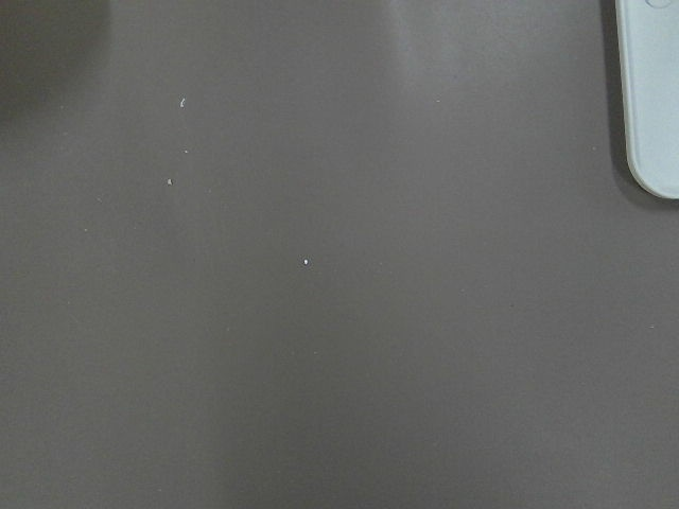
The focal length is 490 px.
How far is the spot at pixel x=101, y=356 from me, looking through this camera? (Unit: m) Just the number.
0.338
Less than 0.6 meters from the camera: is that where the spot at pixel x=2, y=366 is?
Yep.
The spot at pixel x=534, y=356 to the spot at pixel x=2, y=366, how far? (Unit: m) Just the number.
0.371
Distance of the spot at pixel x=474, y=396 from the lens? (Unit: m) Just the number.
0.354
